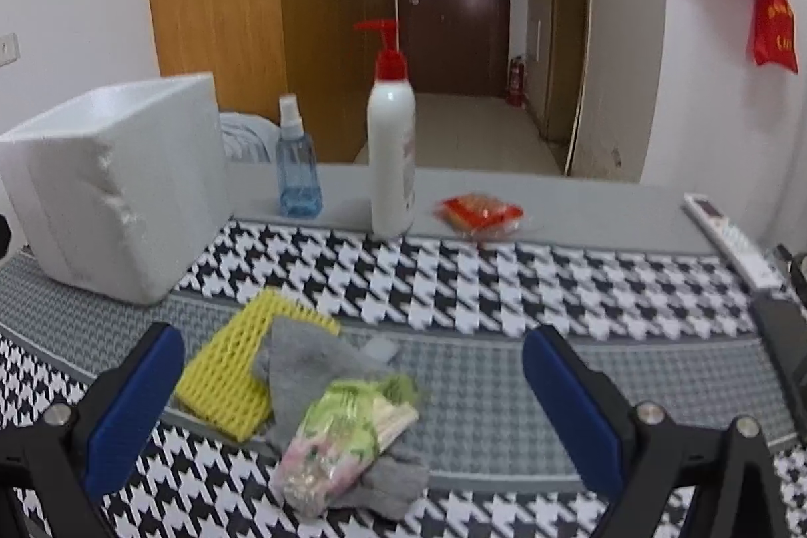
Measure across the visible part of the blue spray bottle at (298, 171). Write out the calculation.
Real size ≈ 13.0 cm
Opposite edges: (293, 95), (302, 217)
Size in pixels = √((302 - 293)² + (217 - 95)²) = 122 px
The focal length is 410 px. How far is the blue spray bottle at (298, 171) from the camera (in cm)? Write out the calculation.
Depth = focal length × real size / size in pixels = 410 × 13.0 / 122 = 43.7 cm
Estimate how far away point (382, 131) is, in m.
0.342
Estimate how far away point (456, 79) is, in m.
3.633
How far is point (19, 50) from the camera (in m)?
0.844
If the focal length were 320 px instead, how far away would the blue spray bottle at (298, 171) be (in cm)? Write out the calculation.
Depth = focal length × real size / size in pixels = 320 × 13.0 / 122 = 34.1 cm
